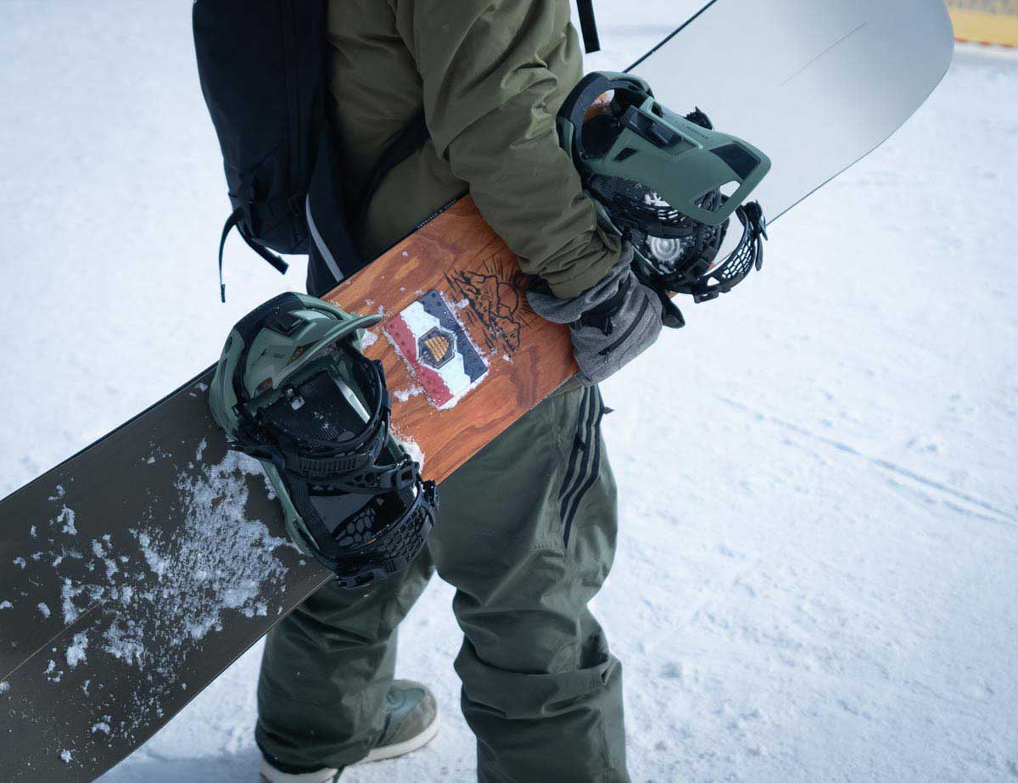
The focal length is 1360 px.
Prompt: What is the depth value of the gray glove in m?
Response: 1.46 m

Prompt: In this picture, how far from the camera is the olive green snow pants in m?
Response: 1.51 m

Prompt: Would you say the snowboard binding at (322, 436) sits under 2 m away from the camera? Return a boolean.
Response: true

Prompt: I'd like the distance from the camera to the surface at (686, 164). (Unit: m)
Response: 1.42 m

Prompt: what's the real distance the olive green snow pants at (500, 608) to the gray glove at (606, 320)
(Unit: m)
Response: 0.34 m

